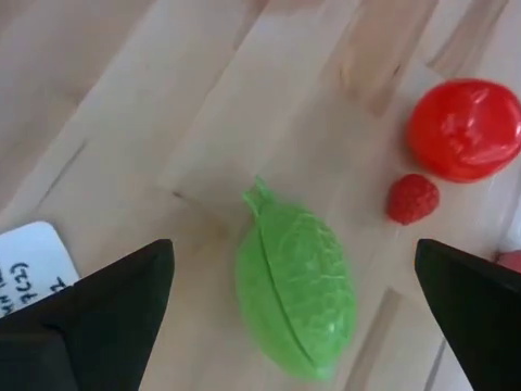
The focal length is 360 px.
Is the fruit at x=467, y=123 inside a full-height crop that spans from the image's left edge to the gripper?

no

If someone blew on the fruit at x=467, y=123 from the side facing away from the middle of the photo, which way would it drift in the image, left or right?

left

To bring the bright green rounded toy at x=296, y=298 into the middle of the view after focusing on the small white handwritten tag at x=21, y=265, should I tell the operator to pan right or left?

right

Pushing the small white handwritten tag at x=21, y=265 away from the bright green rounded toy at x=296, y=298: right or left, camera view?

left

